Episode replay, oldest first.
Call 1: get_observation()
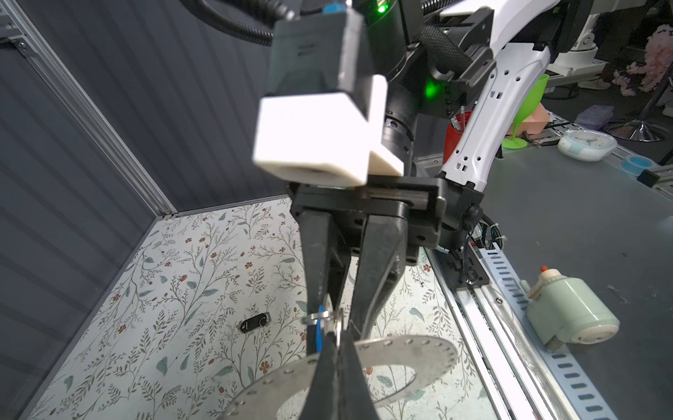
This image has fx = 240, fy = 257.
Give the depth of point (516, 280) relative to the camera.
412 mm
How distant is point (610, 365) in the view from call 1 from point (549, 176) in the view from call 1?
414 mm
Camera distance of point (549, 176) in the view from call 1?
582 mm
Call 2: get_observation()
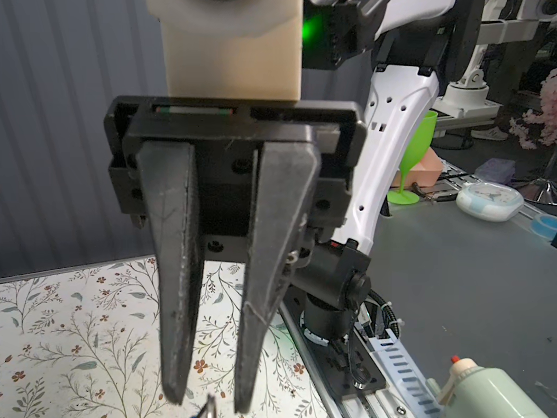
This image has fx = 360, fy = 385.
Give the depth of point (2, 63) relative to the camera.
482 mm
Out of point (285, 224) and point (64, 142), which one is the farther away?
Point (64, 142)
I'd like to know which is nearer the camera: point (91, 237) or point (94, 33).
Point (94, 33)
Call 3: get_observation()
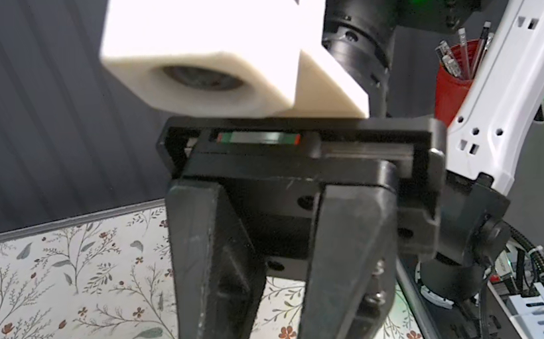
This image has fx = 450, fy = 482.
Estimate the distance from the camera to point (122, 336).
504 mm
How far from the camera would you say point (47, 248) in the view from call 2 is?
625 mm
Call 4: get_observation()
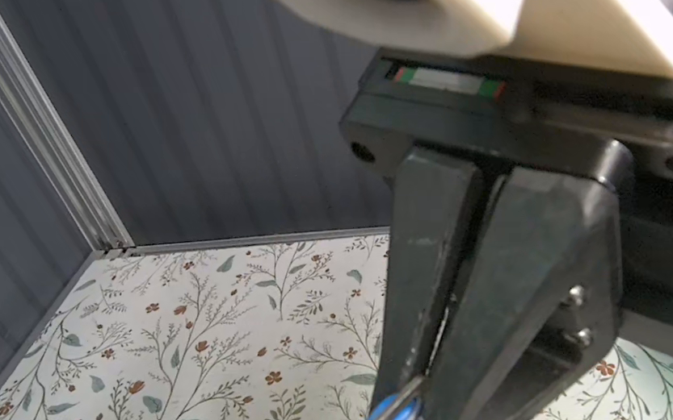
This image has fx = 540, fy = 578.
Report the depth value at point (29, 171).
763 mm
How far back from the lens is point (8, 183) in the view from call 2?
551 mm
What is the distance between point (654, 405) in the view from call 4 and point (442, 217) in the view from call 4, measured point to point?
400 mm
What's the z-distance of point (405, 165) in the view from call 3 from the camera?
143 mm
